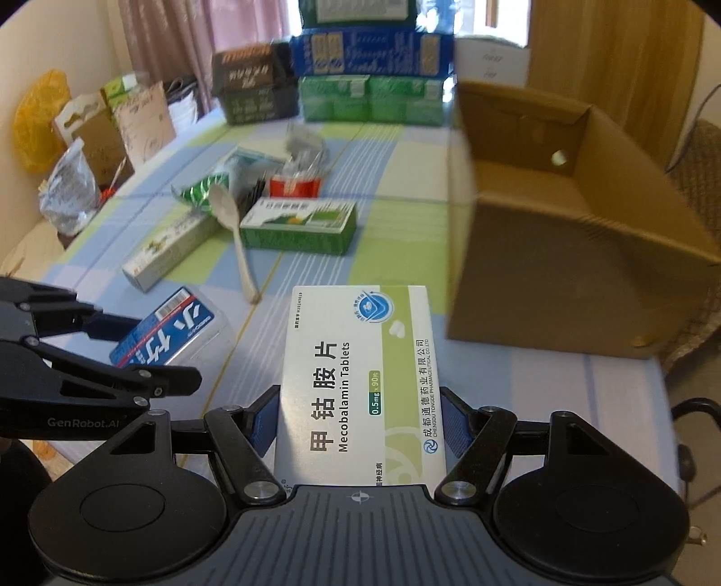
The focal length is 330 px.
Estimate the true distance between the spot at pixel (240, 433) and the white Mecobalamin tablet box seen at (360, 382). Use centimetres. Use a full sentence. The 3D distance between the spot at pixel (240, 433) and the white Mecobalamin tablet box seen at (360, 382) comes to 6.0 centimeters.
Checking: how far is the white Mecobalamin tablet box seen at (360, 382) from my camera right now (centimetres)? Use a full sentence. The distance from the camera to the white Mecobalamin tablet box seen at (360, 382) is 13.0 centimeters.
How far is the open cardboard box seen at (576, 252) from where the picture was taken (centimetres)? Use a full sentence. Relative to the camera, the open cardboard box seen at (576, 252) sits at a depth of 16.8 centimeters.
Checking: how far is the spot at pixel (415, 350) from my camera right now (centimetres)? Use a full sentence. Looking through the camera, the spot at pixel (415, 350) is about 13.6 centimeters away.
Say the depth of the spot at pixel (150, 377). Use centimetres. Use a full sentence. The spot at pixel (150, 377) appears at a camera distance of 14.4 centimeters.
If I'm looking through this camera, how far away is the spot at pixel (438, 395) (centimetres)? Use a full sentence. Seen from the camera, the spot at pixel (438, 395) lies at a depth of 12.6 centimeters.
